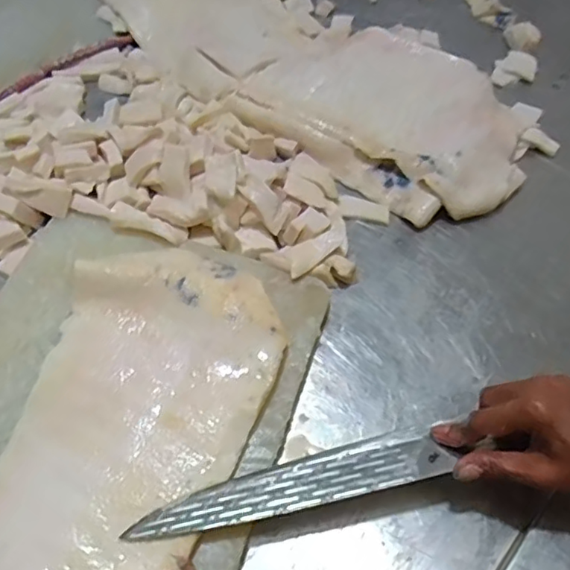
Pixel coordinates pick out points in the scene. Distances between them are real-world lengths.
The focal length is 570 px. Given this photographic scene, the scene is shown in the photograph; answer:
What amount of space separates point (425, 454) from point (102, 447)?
0.25 m

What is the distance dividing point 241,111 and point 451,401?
39.3 cm

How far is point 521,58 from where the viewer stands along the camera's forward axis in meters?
0.74

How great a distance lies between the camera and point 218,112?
657 millimetres

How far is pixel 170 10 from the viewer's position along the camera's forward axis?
771mm

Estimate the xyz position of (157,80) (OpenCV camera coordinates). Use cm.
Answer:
(-15.5, -24.9, 68.9)

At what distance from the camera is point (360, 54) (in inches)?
25.25

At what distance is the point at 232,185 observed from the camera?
0.56 m

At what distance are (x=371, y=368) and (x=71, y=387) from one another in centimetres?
26.3

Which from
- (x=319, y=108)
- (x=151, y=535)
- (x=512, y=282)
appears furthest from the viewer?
(x=319, y=108)

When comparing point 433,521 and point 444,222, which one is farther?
point 444,222

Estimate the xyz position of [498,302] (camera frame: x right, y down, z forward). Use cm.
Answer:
(21.3, 1.8, 56.3)

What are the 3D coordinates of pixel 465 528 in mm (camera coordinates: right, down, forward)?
(145, 195, 453)

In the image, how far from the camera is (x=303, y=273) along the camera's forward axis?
54.7 cm

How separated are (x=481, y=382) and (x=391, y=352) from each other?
0.279 ft

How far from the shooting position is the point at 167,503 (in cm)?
42.5

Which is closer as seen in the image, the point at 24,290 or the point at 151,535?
the point at 151,535

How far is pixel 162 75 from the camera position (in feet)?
2.28

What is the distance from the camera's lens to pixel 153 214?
561 mm

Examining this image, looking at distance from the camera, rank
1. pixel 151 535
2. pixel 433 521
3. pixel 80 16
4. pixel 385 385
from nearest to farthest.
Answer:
1. pixel 151 535
2. pixel 433 521
3. pixel 385 385
4. pixel 80 16

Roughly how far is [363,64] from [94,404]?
460 mm

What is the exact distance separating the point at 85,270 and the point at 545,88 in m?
0.61

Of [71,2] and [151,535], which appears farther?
[71,2]
